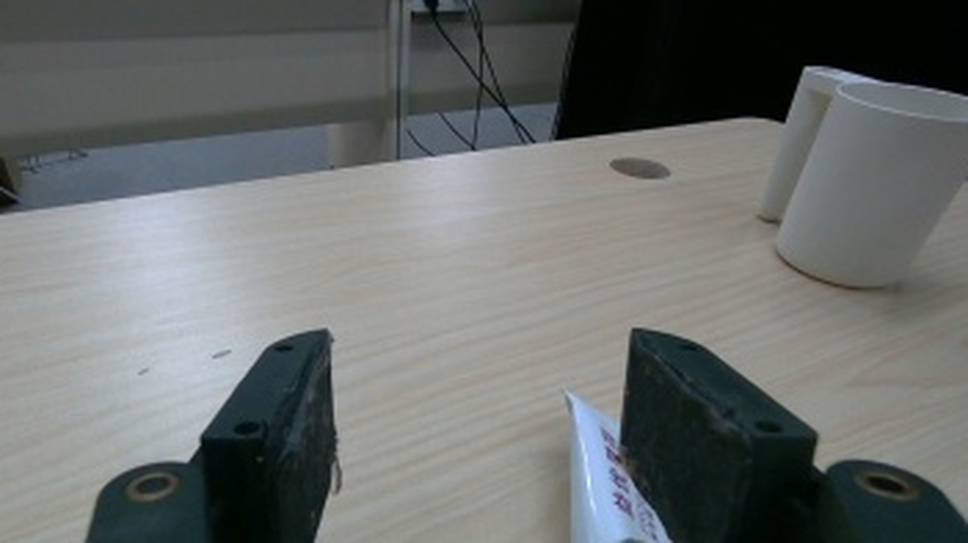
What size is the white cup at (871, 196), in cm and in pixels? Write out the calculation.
Physical size: about 11.9 cm
Endpoints: (844, 286), (906, 86)
Size in pixels = sqrt((906 - 844)^2 + (286 - 86)^2) = 209 px
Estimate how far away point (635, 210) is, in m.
0.423
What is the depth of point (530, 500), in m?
0.210
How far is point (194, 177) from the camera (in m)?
2.128
